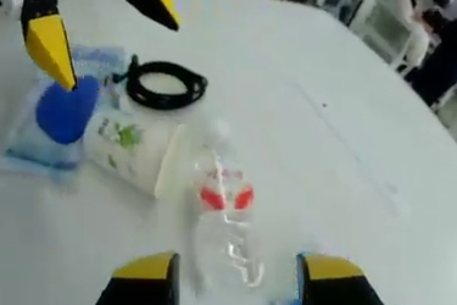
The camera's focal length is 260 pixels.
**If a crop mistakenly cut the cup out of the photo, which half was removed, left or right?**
left

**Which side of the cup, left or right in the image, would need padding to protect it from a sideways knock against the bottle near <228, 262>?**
right

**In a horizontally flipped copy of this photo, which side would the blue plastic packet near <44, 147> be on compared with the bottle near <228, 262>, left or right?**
right

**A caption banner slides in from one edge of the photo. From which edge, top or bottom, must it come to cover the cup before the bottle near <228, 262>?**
top

